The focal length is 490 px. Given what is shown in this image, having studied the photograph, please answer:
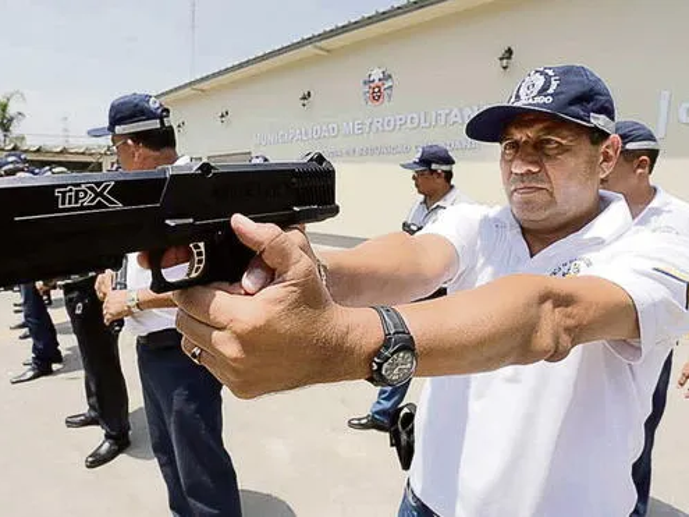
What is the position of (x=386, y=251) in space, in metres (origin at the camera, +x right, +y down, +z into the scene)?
(0.11, -0.02, 1.35)

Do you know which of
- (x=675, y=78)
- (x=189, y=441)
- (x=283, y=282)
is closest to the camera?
(x=283, y=282)

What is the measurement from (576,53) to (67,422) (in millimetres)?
7082

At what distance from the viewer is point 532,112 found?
1.29m

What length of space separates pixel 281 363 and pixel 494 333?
37 centimetres

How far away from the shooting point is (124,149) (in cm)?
205

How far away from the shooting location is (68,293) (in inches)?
116

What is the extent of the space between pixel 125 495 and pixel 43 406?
152cm

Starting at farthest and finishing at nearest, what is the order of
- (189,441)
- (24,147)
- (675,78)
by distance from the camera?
1. (24,147)
2. (675,78)
3. (189,441)

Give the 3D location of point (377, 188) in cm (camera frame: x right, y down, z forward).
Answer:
(64, -137, 966)

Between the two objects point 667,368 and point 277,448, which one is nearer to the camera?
point 667,368

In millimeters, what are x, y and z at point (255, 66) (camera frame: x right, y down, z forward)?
(-2219, -4767, 12013)

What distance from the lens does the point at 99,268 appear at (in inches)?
32.4

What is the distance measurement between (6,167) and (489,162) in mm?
6430

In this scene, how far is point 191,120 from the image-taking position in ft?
52.2

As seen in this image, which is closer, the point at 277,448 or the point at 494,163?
the point at 277,448

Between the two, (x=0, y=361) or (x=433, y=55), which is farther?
(x=433, y=55)

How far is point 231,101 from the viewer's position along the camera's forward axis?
13851mm

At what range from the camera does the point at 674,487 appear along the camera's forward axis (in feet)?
9.13

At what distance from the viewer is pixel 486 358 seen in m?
0.86

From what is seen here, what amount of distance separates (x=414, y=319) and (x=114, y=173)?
0.58 metres

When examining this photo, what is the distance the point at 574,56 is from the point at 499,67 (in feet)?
3.61

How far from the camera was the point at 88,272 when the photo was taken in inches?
32.2
